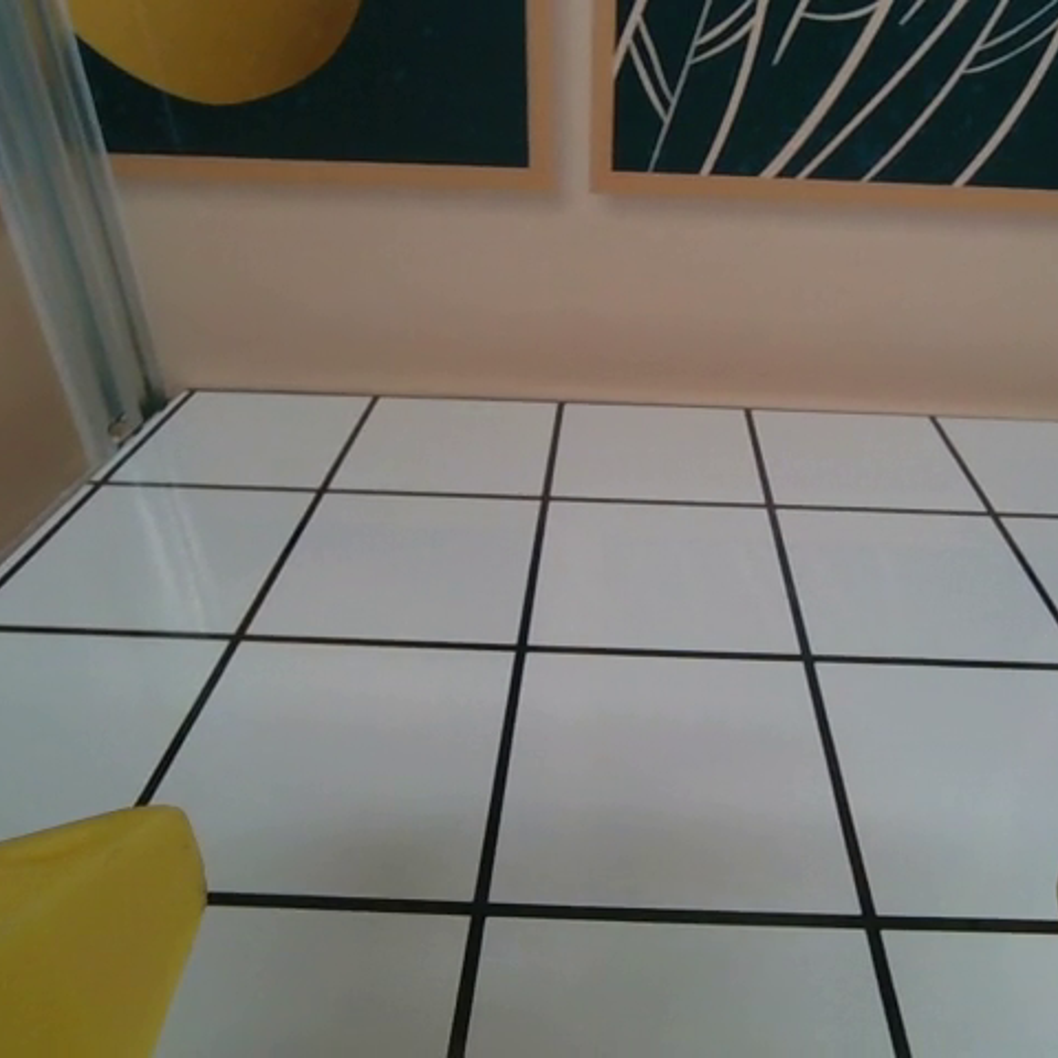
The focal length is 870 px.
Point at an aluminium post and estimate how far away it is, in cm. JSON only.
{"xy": [51, 221], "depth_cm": 43.3}
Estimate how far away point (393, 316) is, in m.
0.49
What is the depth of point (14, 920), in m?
0.07
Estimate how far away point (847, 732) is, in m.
0.28
